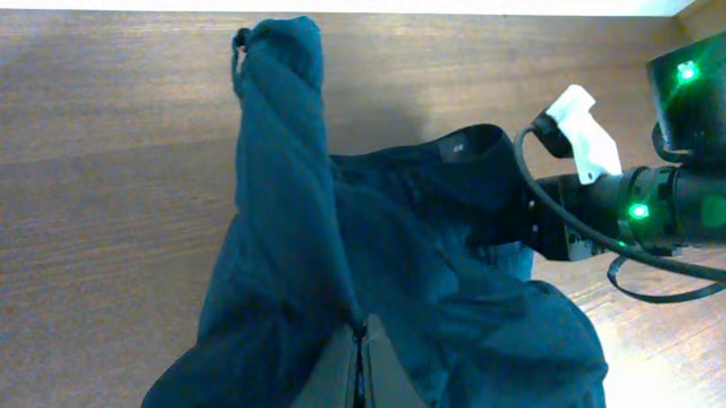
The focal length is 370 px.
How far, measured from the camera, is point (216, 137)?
0.35m

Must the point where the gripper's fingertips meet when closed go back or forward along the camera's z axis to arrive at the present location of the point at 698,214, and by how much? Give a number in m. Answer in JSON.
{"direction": "forward", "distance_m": 0.126}

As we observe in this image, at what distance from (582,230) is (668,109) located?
0.09m

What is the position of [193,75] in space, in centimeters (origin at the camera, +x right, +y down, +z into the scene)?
(-16.8, -12.7, 35.9)

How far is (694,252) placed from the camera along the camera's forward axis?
0.52m

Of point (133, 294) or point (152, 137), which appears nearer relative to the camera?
point (133, 294)

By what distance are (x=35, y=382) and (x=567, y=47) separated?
0.73 metres

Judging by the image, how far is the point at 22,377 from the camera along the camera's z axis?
0.26 m

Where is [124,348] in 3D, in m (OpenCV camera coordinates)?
(-0.183, 0.110, 0.278)

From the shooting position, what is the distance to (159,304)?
0.29 m

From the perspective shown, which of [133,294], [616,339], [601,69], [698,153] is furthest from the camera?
[601,69]

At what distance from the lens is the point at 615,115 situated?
552 mm

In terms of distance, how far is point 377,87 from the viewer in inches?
16.71

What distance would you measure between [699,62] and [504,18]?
1.266 feet

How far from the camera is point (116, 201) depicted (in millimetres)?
306

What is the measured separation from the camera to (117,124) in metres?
0.32

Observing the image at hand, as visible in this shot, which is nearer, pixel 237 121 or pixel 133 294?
pixel 133 294

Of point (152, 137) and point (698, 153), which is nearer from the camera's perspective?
point (698, 153)

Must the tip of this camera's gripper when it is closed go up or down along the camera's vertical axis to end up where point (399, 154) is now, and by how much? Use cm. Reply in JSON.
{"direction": "up", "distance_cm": 8.4}

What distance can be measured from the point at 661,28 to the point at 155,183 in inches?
34.22

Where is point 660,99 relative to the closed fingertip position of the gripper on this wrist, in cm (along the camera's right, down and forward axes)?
(18.1, -9.8, 12.5)

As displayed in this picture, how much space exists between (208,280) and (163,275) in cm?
3.5

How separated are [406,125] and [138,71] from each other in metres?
0.27

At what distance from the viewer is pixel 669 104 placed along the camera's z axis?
0.22 m

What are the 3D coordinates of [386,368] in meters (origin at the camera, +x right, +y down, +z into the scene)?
(0.004, 0.030, 0.066)

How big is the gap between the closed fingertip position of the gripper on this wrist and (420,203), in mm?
268

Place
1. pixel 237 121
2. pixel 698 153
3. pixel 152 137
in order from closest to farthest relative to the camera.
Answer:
pixel 698 153 → pixel 152 137 → pixel 237 121
